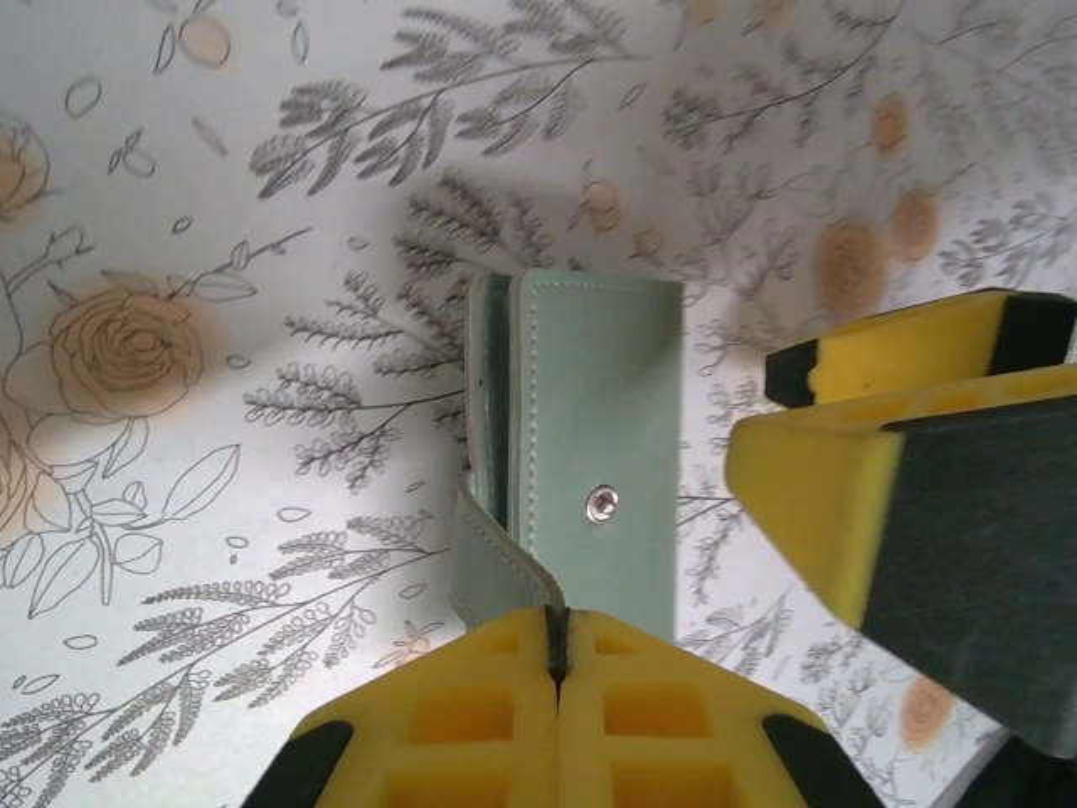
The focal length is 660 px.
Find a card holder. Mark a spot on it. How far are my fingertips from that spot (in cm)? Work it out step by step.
Where the fingertips would meet: pixel (556, 645), depth ~ 9.4 cm
Card holder: pixel (566, 504), depth ~ 14.9 cm
Forward = object depth - fingertip depth = 14.9 - 9.4 = 5.5 cm
Right of the fingertips ~ 0.3 cm
Down from the fingertips ~ -1.2 cm
Total distance = sqrt(forward**2 + right**2 + down**2) = sqrt(5.5**2 + 0.3**2 + (-1.2)**2) = 5.6 cm
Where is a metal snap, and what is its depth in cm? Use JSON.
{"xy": [603, 497], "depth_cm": 15.5}
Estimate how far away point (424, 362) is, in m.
0.163
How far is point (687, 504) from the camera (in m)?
0.209
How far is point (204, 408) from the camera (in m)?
0.140
